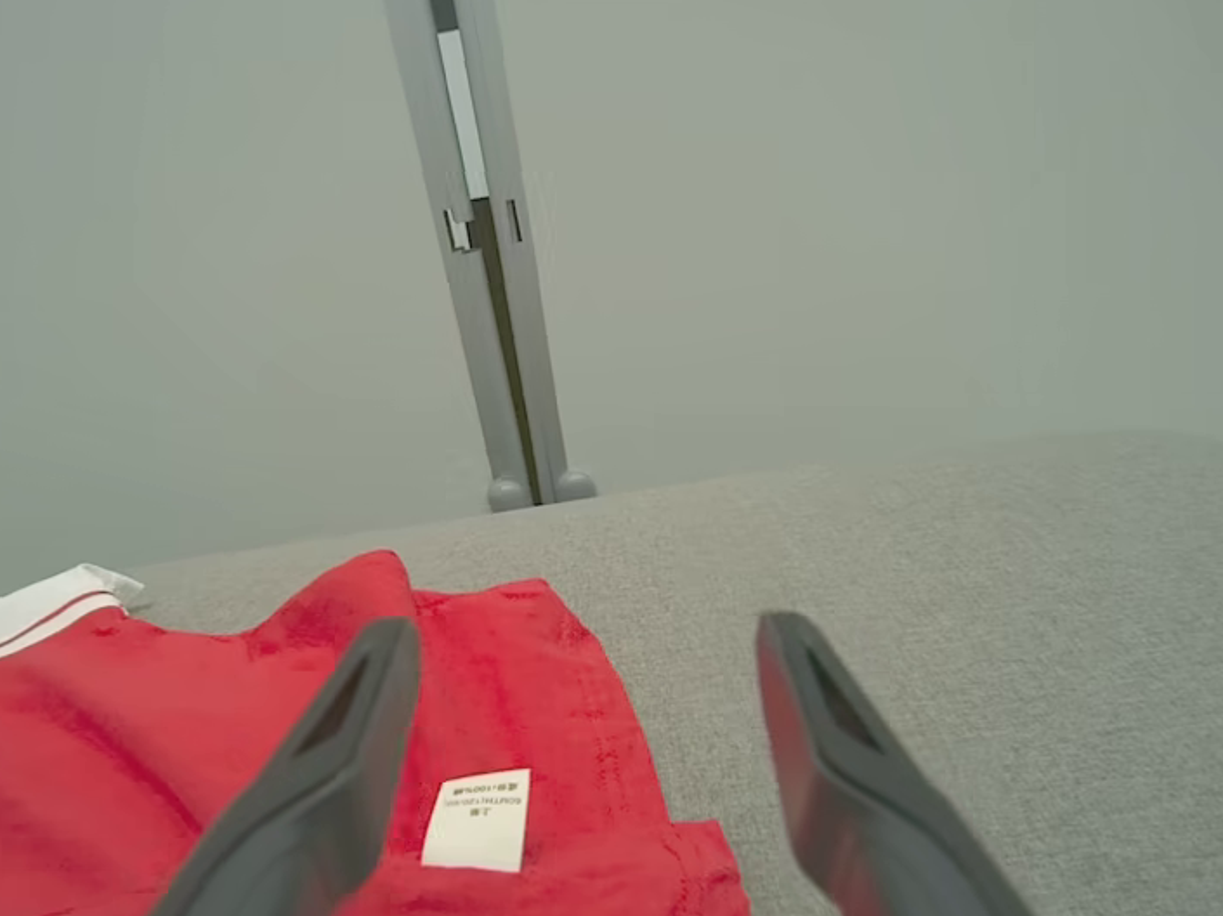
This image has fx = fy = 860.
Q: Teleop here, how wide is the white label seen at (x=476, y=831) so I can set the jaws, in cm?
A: I'd say 2.5 cm.
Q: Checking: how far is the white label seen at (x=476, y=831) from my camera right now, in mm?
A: Depth: 230 mm.
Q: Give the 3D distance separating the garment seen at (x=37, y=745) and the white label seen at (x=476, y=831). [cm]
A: Looks like 20.9 cm.
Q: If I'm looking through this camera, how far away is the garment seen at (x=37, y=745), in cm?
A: About 33.3 cm.
